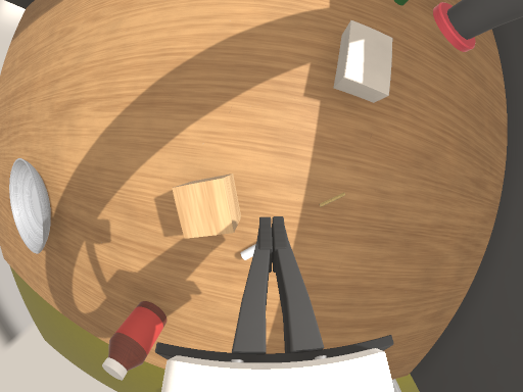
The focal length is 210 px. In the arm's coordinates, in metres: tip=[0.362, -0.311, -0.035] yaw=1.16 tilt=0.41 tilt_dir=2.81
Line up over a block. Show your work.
Block: pixel (207, 206)
Going straight down, the gripper lands at: (270, 209)
Offset right in the picture: about -0.053 m
Offset up in the picture: about 0.014 m
Picture right, in the arm's axes = (cos(yaw), sin(yaw)) = (cos(1.16), sin(1.16)) = (0.399, 0.917)
Picture up, in the arm's axes = (-sin(yaw), cos(yaw)) = (-0.917, 0.399)
Move = offset right * picture right + offset up * picture up = -0.053 * (0.399, 0.917) + 0.014 * (-0.917, 0.399) = (-0.034, -0.043) m
Target = tip + move = (0.362, -0.311) + (-0.034, -0.043) = (0.328, -0.354) m
Distance to move = sqrt((-0.034)^2 + (-0.043)^2) = 0.055 m
Lined up before moving (within 0.02 m)? 0.055 >= 0.02, so no
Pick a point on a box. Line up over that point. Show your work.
Box: pixel (364, 62)
Going straight down, the gripper lands at: (270, 209)
Offset right in the picture: about 0.089 m
Offset up in the picture: about 0.149 m
Picture right, in the arm's axes = (cos(yaw), sin(yaw)) = (cos(1.16), sin(1.16)) = (0.399, 0.917)
Picture up, in the arm's axes = (-sin(yaw), cos(yaw)) = (-0.917, 0.399)
Move = offset right * picture right + offset up * picture up = 0.089 * (0.399, 0.917) + 0.149 * (-0.917, 0.399) = (-0.101, 0.141) m
Target = tip + move = (0.362, -0.311) + (-0.101, 0.141) = (0.261, -0.170) m
Distance to move = sqrt((-0.101)^2 + 0.141^2) = 0.173 m
Lined up before moving (within 0.02 m)? 0.173 >= 0.02, so no
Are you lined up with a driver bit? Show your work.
Driver bit: pixel (332, 199)
Going straight down, the gripper lands at: (270, 209)
Offset right in the picture: about 0.064 m
Offset up in the picture: about 0.010 m
Picture right, in the arm's axes = (cos(yaw), sin(yaw)) = (cos(1.16), sin(1.16)) = (0.399, 0.917)
Picture up, in the arm's axes = (-sin(yaw), cos(yaw)) = (-0.917, 0.399)
Move = offset right * picture right + offset up * picture up = 0.064 * (0.399, 0.917) + 0.010 * (-0.917, 0.399) = (0.016, 0.063) m
Target = tip + move = (0.362, -0.311) + (0.016, 0.063) = (0.378, -0.248) m
Distance to move = sqrt(0.016^2 + 0.063^2) = 0.065 m
Lined up (within 0.02 m)? 0.065 >= 0.02, so no
